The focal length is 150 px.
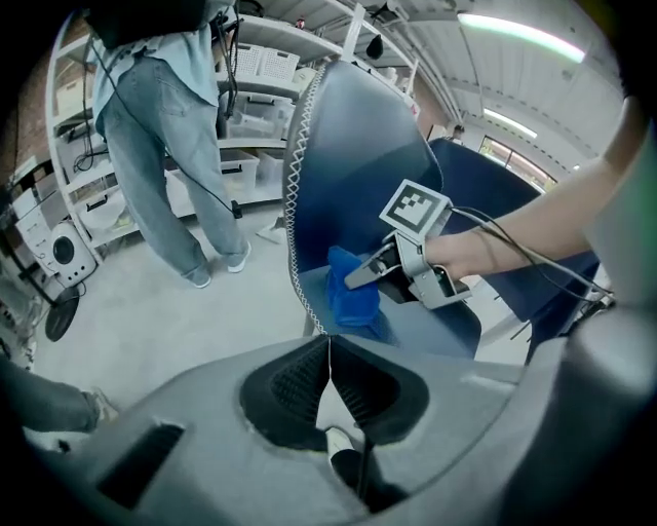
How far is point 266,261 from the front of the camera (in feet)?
2.89

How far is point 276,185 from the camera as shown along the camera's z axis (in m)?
1.21

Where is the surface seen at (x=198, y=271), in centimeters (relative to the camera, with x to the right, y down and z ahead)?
(-61.4, 4.8, 61.2)

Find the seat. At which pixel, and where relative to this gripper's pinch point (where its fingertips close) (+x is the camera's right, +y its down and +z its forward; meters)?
[432,322], offset (0.222, 0.080, 0.181)

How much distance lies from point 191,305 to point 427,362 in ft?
2.88

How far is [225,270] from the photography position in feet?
2.48

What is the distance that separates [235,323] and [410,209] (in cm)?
73.5

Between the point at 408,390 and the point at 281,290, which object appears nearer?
the point at 408,390

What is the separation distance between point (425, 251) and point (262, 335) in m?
0.66

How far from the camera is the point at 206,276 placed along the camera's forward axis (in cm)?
66.2

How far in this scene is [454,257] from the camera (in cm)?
16.4

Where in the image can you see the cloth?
[355, 290]

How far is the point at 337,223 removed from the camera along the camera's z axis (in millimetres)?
266

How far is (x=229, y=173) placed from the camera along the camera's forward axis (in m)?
0.82

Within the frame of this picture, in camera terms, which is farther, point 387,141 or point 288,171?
point 387,141

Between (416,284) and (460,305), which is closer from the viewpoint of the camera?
(416,284)

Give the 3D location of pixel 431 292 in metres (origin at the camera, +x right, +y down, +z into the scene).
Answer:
(0.135, 0.040, 0.178)

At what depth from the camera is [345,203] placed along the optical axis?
0.25 metres

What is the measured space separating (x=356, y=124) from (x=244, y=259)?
2.759 ft
